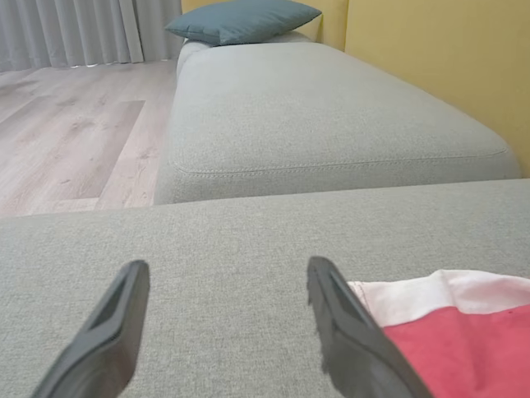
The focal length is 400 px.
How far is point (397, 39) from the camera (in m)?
1.051
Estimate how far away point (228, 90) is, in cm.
84.8
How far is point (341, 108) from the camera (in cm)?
68.2
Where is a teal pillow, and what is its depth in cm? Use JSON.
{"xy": [246, 20], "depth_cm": 151.8}
